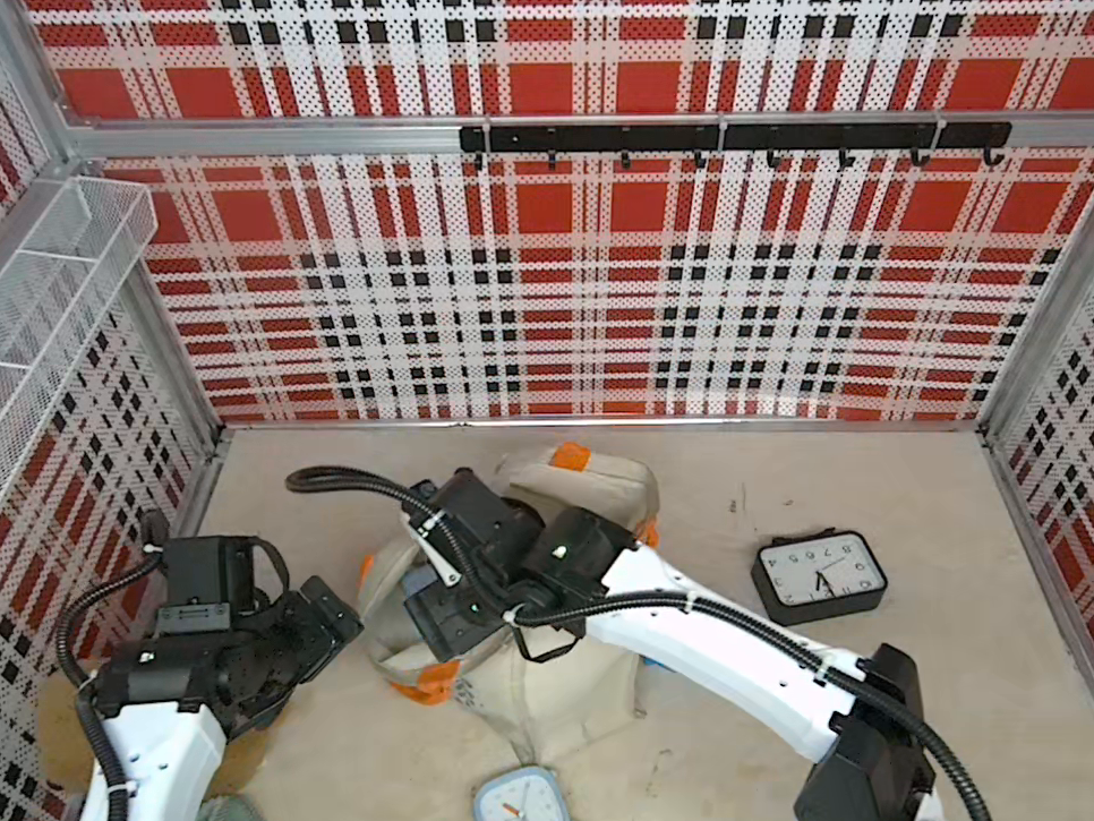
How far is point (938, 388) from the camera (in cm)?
122.8
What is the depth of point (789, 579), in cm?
102.8
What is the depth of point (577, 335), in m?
1.174
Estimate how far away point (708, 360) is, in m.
1.218
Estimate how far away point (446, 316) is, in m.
1.143
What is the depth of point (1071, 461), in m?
1.093
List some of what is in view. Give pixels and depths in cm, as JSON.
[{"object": "black hook rail", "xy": [771, 137], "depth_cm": 88.6}]
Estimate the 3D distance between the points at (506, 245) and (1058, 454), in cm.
79.0
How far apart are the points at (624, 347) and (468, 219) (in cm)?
29.7
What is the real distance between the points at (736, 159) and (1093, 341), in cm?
51.3
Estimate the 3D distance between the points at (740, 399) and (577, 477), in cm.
45.0
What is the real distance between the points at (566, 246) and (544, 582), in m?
0.621
